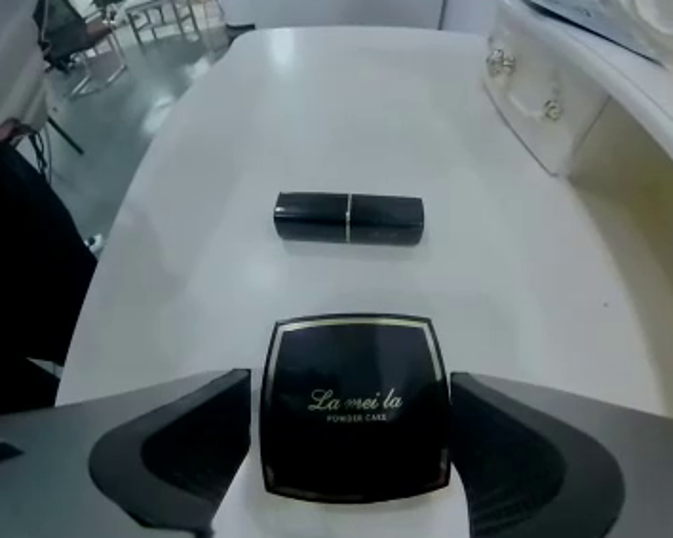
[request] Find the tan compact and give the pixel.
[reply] The camera can't see the tan compact from here.
[request] closer to camera: the black powder compact or the surface at [531, 23]? Reply in plain English.
[reply] The black powder compact is closest.
